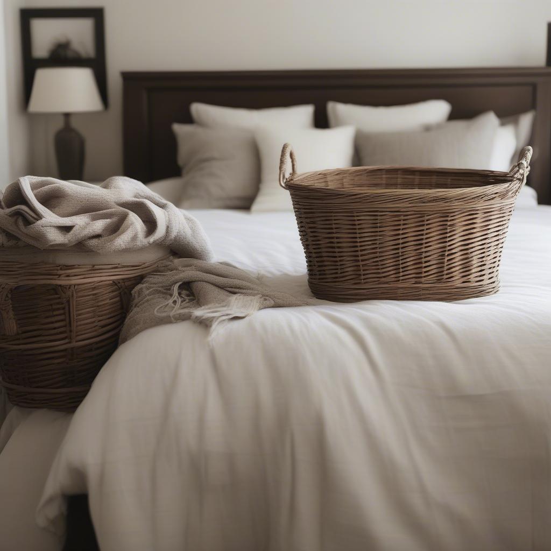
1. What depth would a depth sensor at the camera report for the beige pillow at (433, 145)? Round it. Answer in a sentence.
The distance from the camera to the beige pillow at (433, 145) comes out to 13 ft.
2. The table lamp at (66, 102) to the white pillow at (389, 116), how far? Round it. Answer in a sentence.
The actual distance between the table lamp at (66, 102) and the white pillow at (389, 116) is close to 4 ft.
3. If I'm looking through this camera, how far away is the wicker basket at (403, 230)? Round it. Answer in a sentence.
In this image, the depth of the wicker basket at (403, 230) is roughly 8 ft.
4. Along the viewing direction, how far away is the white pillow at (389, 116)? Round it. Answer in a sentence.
The scene depth at the white pillow at (389, 116) is 13 ft.
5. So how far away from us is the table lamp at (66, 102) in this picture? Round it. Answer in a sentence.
In camera coordinates, the table lamp at (66, 102) has a depth of 14 ft.
